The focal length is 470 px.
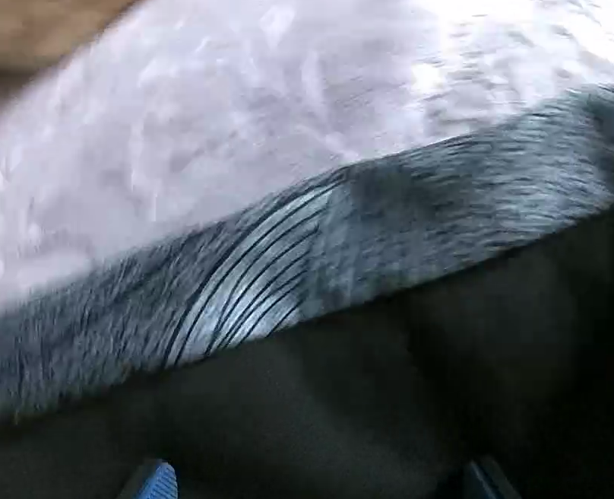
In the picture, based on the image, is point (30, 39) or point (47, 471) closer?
point (47, 471)

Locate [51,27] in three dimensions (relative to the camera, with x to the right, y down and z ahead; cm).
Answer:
(-15.4, -14.4, 23.6)

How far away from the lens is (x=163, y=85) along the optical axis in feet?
0.55

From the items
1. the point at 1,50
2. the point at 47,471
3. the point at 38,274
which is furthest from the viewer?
the point at 1,50

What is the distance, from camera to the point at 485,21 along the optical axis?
15.5 cm

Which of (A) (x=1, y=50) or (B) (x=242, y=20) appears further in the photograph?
(A) (x=1, y=50)

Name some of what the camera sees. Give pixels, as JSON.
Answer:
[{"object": "dark pants", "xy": [314, 429]}]

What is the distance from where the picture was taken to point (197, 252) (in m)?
0.14

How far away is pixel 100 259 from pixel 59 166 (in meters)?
0.05

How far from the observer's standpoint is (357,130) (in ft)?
0.48

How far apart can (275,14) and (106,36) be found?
0.11 m

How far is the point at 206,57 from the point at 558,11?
0.14 metres

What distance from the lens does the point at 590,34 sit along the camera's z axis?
0.491 ft

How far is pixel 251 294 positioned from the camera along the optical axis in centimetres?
13.3

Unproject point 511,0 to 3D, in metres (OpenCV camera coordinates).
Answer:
(0.080, -0.105, 0.160)

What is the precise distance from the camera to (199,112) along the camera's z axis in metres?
0.16

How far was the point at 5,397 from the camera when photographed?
134mm

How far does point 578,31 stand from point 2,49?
12.13 inches
